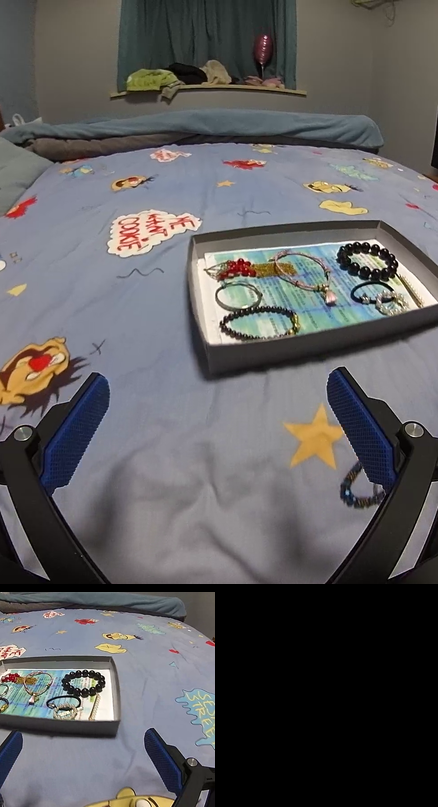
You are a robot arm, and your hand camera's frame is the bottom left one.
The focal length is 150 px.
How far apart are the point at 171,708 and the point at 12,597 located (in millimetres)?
1423

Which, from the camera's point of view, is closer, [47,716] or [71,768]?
[71,768]

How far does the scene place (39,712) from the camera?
0.244m

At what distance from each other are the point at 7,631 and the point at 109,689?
67.7 centimetres

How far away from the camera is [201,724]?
0.809 feet

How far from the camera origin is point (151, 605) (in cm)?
99.1

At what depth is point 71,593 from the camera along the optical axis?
0.962 meters

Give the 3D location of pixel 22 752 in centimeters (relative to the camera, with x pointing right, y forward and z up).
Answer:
(-11.5, 18.0, -7.8)

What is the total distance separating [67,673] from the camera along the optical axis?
33.8 centimetres

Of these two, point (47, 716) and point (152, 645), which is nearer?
point (47, 716)

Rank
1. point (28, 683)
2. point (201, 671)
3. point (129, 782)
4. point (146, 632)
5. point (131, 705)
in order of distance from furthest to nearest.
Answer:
point (146, 632)
point (201, 671)
point (28, 683)
point (131, 705)
point (129, 782)

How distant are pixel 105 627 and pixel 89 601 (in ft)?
1.788

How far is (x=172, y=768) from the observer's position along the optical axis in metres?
0.075

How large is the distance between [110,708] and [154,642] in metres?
0.401

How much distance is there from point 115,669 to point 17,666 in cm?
25.3

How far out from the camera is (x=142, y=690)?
30.8 centimetres

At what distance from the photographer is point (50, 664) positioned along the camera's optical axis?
34.4cm

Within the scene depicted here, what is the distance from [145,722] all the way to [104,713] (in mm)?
69

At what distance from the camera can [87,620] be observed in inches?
29.48

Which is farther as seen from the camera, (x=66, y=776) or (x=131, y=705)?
(x=131, y=705)

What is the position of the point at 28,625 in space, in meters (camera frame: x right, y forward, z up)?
(-0.412, 0.663, 0.399)

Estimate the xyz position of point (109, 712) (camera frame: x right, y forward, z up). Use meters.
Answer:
(0.004, 0.255, -0.022)

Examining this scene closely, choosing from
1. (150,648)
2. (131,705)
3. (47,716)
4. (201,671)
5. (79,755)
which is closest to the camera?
(79,755)
